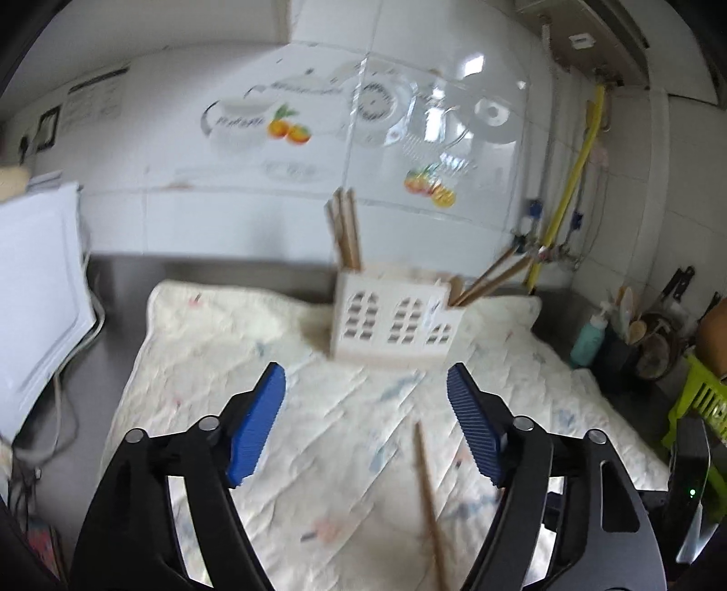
- Check: point [254, 214] nearer than 70 centimetres to camera?
- yes
- Tell me the distance from the viewpoint to point [237, 131]. Measure in cm. Reply in plain English.
- Somewhere near 32.8 centimetres.
- How far is point [254, 214] located from point [237, 131] in cm? Reply in plain English.
- That's roughly 13.4 centimetres.
- How far is point [557, 417] away from point [375, 134] in cm? Reply in plain English.
- About 52.4 centimetres, straight-line.
- From the viewpoint of this shot, is point [570, 414] under 19 centimetres away?
- no
- If I'm looking through this camera, how far away is point [421, 260] in cm? Reply in plain English.
- It's about 49.2 centimetres away.
- How far off is point [375, 134] from whoever took this picture in cm? Reply in plain English.
- Approximately 38.1 centimetres.
